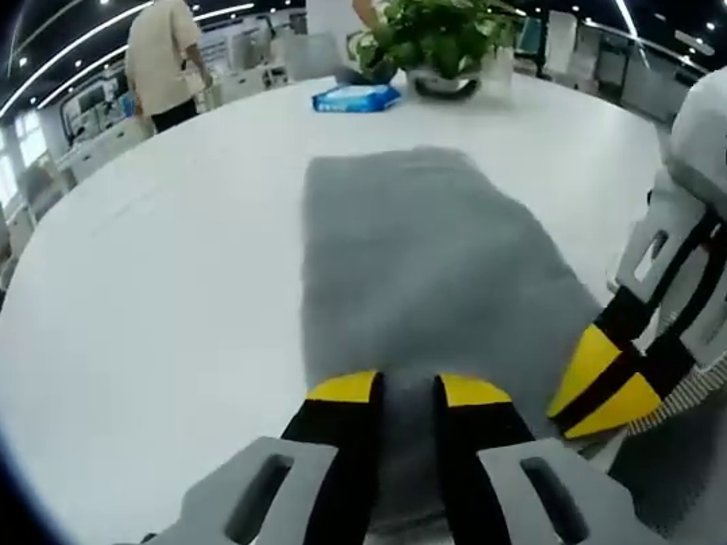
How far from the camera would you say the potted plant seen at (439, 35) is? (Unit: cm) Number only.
41.5

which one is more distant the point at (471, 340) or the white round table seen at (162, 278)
white round table seen at (162, 278)

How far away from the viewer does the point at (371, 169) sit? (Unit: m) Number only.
0.321

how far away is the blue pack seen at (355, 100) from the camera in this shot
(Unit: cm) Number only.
49.9

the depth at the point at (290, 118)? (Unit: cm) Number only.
53.0

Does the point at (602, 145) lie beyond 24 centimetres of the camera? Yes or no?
Yes.

